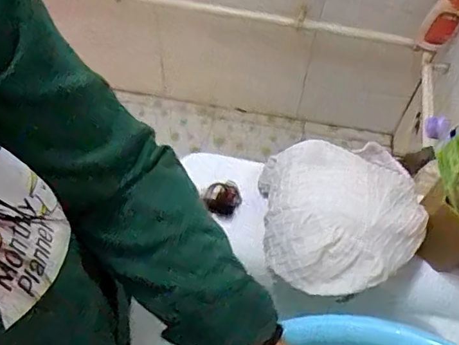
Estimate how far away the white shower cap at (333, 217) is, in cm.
47.7
